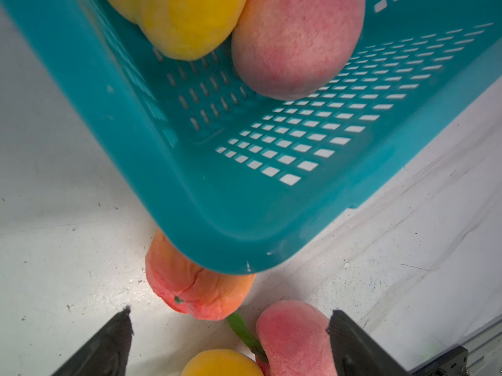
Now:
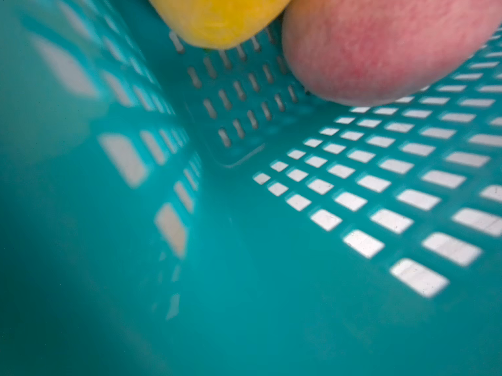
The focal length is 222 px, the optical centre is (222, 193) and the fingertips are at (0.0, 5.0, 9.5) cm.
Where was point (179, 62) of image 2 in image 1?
[160, 68]
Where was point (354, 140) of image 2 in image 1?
[280, 122]
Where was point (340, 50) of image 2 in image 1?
[262, 63]
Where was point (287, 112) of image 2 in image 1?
[240, 105]
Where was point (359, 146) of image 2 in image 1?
[282, 125]
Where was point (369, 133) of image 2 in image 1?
[289, 117]
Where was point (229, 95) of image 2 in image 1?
[197, 92]
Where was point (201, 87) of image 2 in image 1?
[176, 86]
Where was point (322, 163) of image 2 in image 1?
[259, 138]
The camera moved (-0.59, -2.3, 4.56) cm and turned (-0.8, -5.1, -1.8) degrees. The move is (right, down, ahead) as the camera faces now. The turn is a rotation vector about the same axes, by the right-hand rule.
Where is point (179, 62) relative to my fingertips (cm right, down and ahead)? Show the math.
In image 1: (160, 68)
Lens distortion: small
With the camera's turn undone = (160, 68) rotated by (0.8, 5.1, 1.8) degrees = (184, 65)
Shift in x = 184 - 179 = 5 px, too small to triangulate
Depth ≈ 10.2 cm
Right of the camera ≈ -2.0 cm
Down from the camera ≈ -5.7 cm
Offset = (right, down, depth) - fingertips = (-2.0, -5.7, 10.2) - (0.0, 5.0, 9.5) = (-2.0, -10.7, 0.7) cm
Would the fingertips close on that exact spot? no
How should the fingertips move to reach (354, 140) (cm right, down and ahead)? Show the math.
In image 1: (280, 122)
Lens distortion: small
With the camera's turn undone = (280, 122) rotated by (0.8, 5.1, 1.8) degrees = (304, 119)
Shift in x = 304 - 354 = -50 px
Pixels from centre = 304 - 222 = 82 px
Depth = (focal length × move right - pixels from centre × move ahead) / shift = (222 × (-0.59) - 82 × 4.56) / (-50) = (-130.98 - 373.92) / (-50) = -504.9 / (-50) = 10.1 cm
Right of the camera = (x - centre x) × depth / focal length = (354 - 222) × 10.1 / 222 = 6.0 cm
Down from the camera = (y - centre y) × depth / focal length = (140 - 193) × 10.1 / 222 = -2.4 cm
Offset = (right, down, depth) - fingertips = (6.0, -2.4, 10.1) - (0.0, 5.0, 9.5) = (6.0, -7.4, 0.6) cm
Would the fingertips close on that exact spot? no
